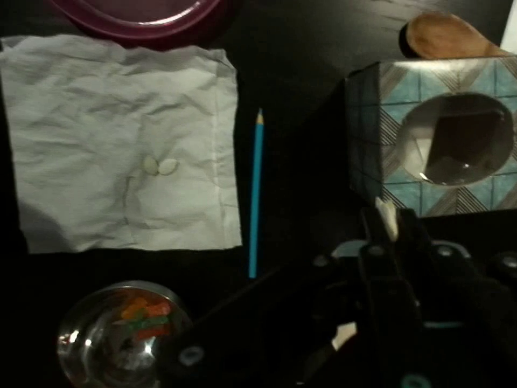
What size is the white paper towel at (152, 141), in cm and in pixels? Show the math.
Real size ~ 20.1 cm
Opposite edges: (12, 145), (232, 140)
Size in the image = sqrt((232 - 12)**2 + (145 - 140)**2) = 220 px
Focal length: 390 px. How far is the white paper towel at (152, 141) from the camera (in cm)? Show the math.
Distance = focal length * real size / size in the image = 390 * 20.1 / 220 = 35.6 cm
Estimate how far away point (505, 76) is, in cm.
27.8
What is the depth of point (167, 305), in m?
0.380
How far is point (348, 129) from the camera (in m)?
0.391
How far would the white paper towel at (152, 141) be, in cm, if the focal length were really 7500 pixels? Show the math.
Distance = focal length * real size / size in the image = 7500 * 20.1 / 220 = 685.2 cm
